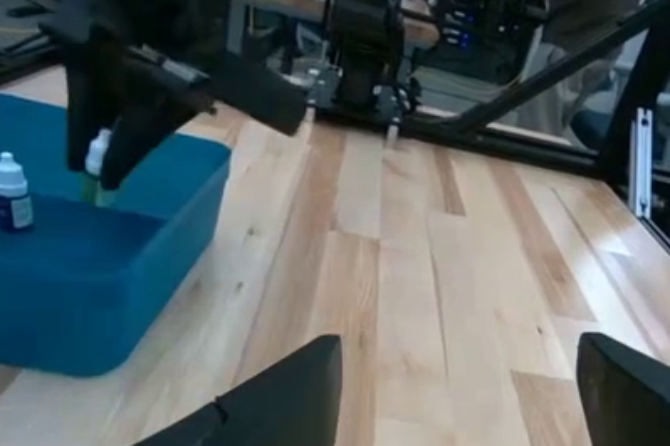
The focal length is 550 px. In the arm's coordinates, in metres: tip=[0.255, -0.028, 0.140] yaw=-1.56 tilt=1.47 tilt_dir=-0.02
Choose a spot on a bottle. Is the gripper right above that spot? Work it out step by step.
Bottle: at (10, 183)
Where the gripper would land: below the image
Offset right in the image ≈ -0.245 m
Offset up in the image ≈ 0.236 m
Image right, in the arm's axes = (cos(yaw), sin(yaw)) = (cos(-1.56), sin(-1.56)) = (0.011, -1.000)
Image up, in the arm's axes = (-sin(yaw), cos(yaw)) = (1.000, 0.011)
Move = offset right * image right + offset up * image up = -0.245 * (0.011, -1.000) + 0.236 * (1.000, 0.011) = (0.233, 0.248) m
Goal = tip + move = (0.255, -0.028) + (0.233, 0.248) = (0.488, 0.220) m
Length of the move = sqrt(0.233^2 + 0.248^2) = 0.340 m
Lined up (within 0.02 m)? 0.340 >= 0.02, so no
